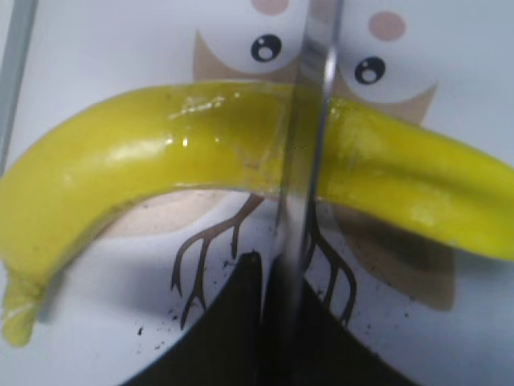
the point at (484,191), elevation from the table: 2.9 cm
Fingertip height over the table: 2.5 cm
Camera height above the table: 14.3 cm
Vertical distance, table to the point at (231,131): 3.3 cm
